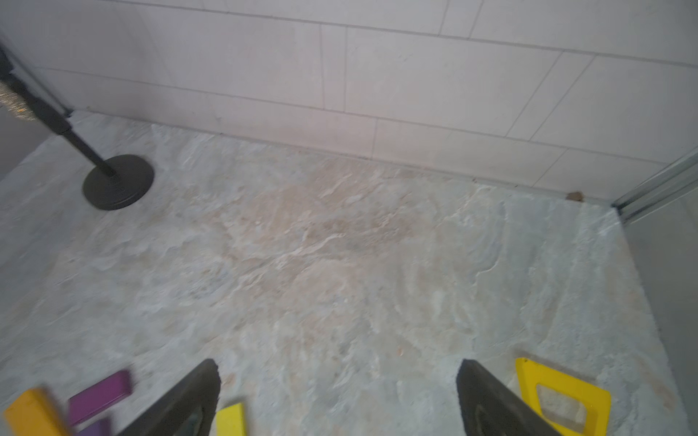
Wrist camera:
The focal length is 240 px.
Moving straight along its axis, the tool tip reaches the level of the purple block at (100, 395) after 11.5 cm.
The yellow block at (230, 419) lies roughly 27.0 cm from the fingertips.
In the gripper's camera frame, the direction toward the purple block at (100, 395) is down.
The left-right offset of the purple block at (100, 395) with respect to the end effector is 28.8 cm to the left.
